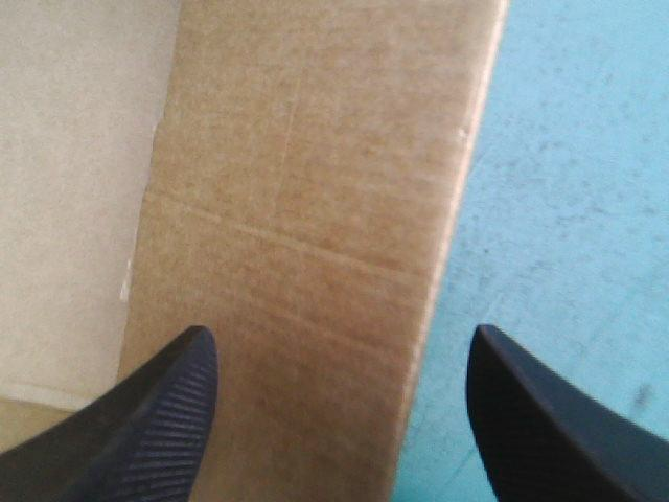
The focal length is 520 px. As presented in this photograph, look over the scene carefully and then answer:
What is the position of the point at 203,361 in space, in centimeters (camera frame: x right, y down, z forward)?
(-2.7, 2.9, 11.0)

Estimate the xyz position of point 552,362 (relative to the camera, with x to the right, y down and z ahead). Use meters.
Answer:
(0.089, 0.056, 0.213)

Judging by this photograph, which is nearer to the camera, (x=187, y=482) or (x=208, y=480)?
(x=187, y=482)

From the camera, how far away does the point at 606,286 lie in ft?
0.695

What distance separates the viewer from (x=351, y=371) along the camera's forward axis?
10.7 cm

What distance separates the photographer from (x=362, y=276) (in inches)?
4.19

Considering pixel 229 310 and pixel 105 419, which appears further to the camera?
pixel 229 310

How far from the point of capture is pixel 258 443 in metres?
0.123

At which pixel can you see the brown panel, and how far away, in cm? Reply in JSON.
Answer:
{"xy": [302, 209], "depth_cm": 11.8}

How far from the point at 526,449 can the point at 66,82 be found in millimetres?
204

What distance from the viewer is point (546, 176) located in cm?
21.1

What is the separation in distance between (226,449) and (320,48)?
100 millimetres

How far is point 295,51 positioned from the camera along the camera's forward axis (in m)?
0.123

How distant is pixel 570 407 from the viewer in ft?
0.275

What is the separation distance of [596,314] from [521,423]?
0.142m

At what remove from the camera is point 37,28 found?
0.673 ft

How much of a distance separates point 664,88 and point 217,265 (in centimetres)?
19.0

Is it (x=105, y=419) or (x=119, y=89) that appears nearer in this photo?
(x=105, y=419)
